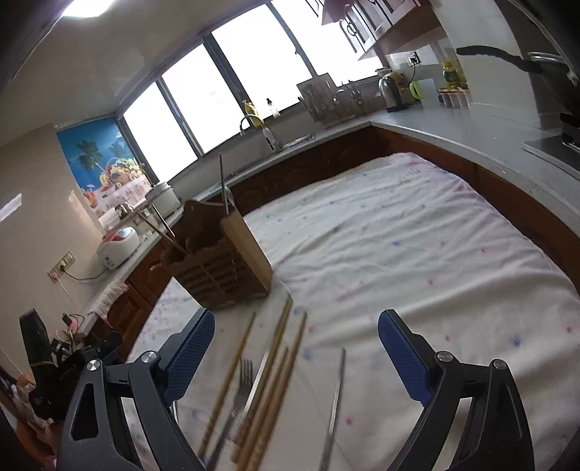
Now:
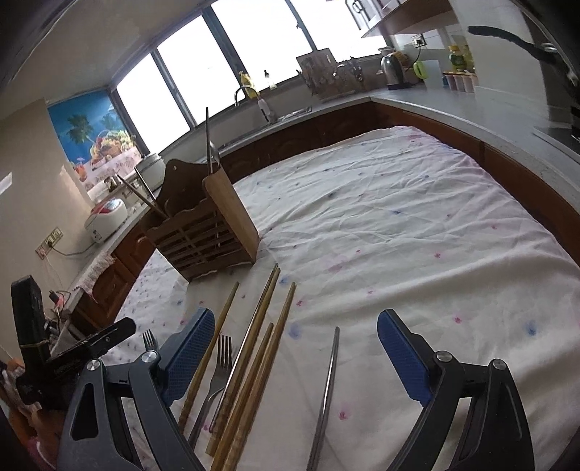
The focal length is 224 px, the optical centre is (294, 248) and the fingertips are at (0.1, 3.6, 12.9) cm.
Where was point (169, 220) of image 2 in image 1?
[190, 256]
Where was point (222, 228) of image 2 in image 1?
[239, 264]
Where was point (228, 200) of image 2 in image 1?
[243, 240]
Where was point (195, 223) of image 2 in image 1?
[214, 260]
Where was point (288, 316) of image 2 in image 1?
[301, 341]
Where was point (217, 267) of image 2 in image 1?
[235, 298]
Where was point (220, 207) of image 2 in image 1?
[237, 246]
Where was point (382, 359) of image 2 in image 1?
[384, 374]
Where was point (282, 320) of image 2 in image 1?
[296, 345]
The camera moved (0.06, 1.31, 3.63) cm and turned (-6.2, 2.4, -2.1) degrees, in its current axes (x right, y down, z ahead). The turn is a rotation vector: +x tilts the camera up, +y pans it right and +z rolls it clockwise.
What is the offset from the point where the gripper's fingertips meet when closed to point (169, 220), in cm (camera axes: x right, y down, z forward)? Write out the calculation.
Match in image 1: (190, 256)
Lens distortion: too large to triangulate
Depth: about 27.9 cm
Right of the camera: about -17.6 cm
Down from the camera: about -4.0 cm
Offset = (right, down, depth) - fingertips = (-17.6, -4.0, 27.9) - (0.1, 3.6, 12.9) = (-17.7, -7.6, 15.0) cm
If I closed now, would that point be between the fingertips? no
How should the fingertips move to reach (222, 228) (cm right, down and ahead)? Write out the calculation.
Match in image 1: (239, 264)
Lens distortion: too large to triangulate
Depth: about 28.8 cm
Right of the camera: about -9.6 cm
Down from the camera: about -2.7 cm
Offset = (right, down, depth) - fingertips = (-9.6, -2.7, 28.8) - (0.1, 3.6, 12.9) = (-9.7, -6.3, 15.9) cm
If I closed now, would that point be between the fingertips? no
